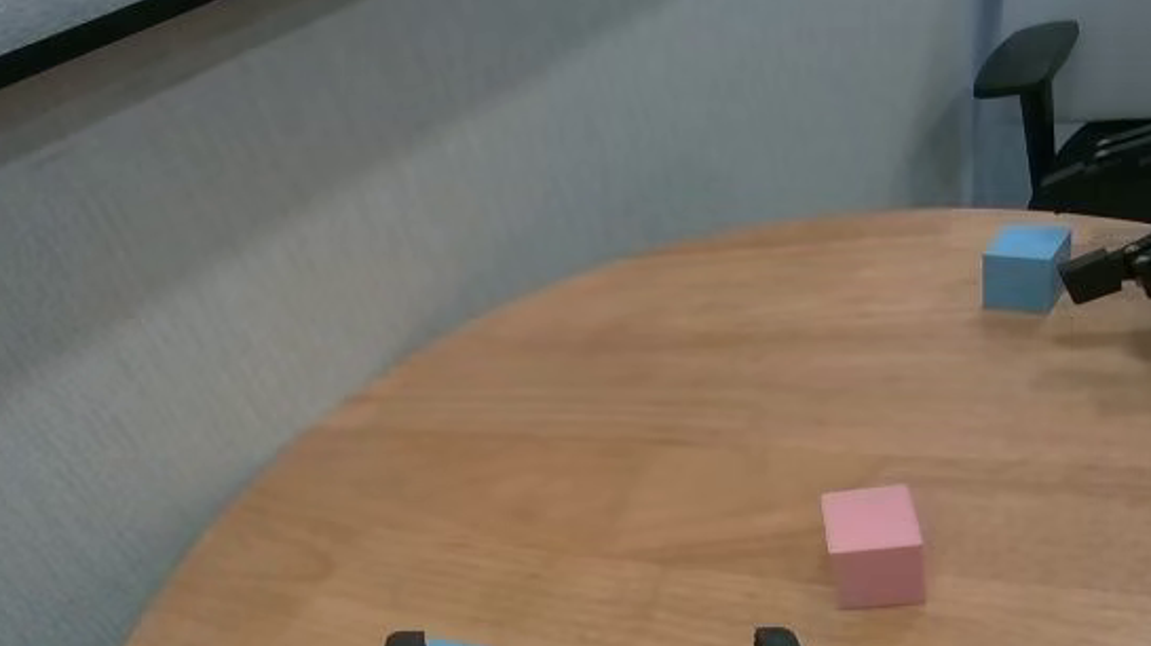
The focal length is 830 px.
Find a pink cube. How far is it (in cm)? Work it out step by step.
Pixel: (873, 530)
Edges: (867, 488), (881, 606)
Apparent size = sqrt((881 - 867)^2 + (606 - 488)^2) = 119 px
Actual size ≈ 4.1 cm
Depth = focal length * actual size / apparent size = 830 * 4.1 / 119 = 28.6 cm
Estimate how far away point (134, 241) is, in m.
0.434
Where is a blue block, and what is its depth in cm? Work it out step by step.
Pixel: (1023, 260)
Edges: (1026, 226), (1026, 311)
Apparent size = 311 - 226 = 85 px
Actual size ≈ 4.1 cm
Depth = focal length * actual size / apparent size = 830 * 4.1 / 85 = 40.0 cm
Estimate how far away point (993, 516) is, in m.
0.309
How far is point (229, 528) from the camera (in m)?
0.468
